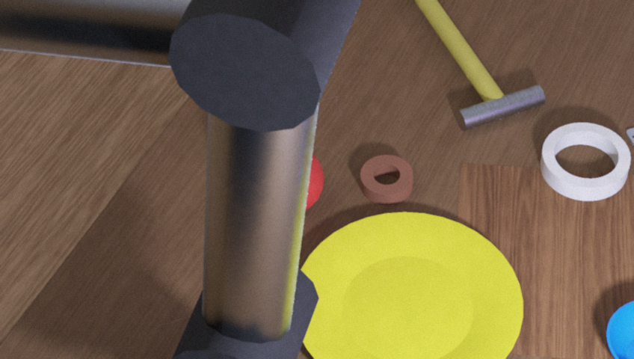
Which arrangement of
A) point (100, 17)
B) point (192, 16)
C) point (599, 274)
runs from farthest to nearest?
point (599, 274) → point (100, 17) → point (192, 16)

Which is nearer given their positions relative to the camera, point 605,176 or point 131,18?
point 131,18

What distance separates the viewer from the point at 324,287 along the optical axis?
1477 mm

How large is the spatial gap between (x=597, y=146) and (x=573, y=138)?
1.26 inches

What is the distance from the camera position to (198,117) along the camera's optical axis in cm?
166.8

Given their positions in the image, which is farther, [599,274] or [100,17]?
[599,274]

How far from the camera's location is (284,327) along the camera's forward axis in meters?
1.195

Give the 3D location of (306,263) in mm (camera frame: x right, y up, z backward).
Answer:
(-12, -94, -1490)

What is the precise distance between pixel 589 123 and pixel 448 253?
25.9 centimetres

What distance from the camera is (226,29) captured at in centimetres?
86.2

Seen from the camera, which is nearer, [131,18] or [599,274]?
[131,18]

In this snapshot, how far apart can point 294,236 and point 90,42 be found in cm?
24.7

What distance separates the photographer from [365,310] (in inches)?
57.64

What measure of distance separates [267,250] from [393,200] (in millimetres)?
506

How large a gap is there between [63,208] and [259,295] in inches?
61.36

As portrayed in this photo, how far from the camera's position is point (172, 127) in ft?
5.439

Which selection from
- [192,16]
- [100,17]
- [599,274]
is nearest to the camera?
[192,16]

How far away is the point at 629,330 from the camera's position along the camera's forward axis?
142.9cm

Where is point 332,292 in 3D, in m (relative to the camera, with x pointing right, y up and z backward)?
(0.017, -0.125, -1.476)

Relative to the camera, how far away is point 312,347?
1.418 metres

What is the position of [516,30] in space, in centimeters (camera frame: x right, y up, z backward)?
(26.4, 19.7, -175.7)

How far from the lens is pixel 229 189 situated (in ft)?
3.348

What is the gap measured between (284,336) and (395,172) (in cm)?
42.7
